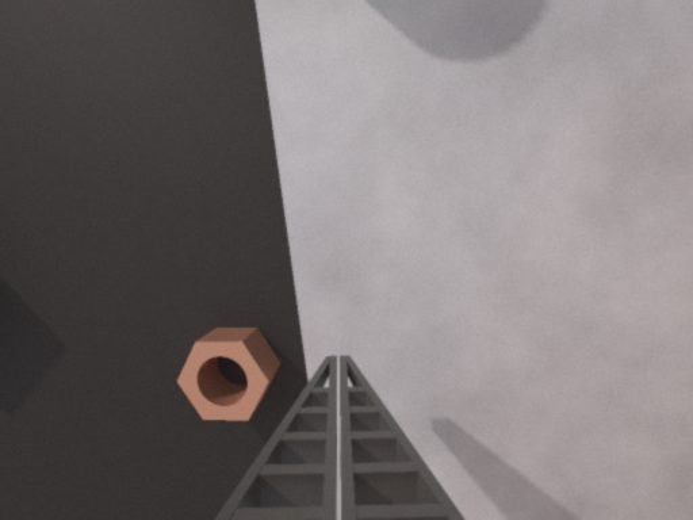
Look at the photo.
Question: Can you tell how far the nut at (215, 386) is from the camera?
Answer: About 14.1 cm.

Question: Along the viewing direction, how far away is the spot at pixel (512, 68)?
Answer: Approximately 12.4 cm.

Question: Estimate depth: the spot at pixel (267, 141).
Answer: The depth is 13.5 cm.

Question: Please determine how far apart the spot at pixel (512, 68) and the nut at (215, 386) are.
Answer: approx 17.0 cm

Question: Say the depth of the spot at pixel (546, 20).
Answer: 12.1 cm.

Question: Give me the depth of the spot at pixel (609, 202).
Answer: 12.7 cm, roughly.

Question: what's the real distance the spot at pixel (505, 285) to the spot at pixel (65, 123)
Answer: My estimate is 19.3 cm.

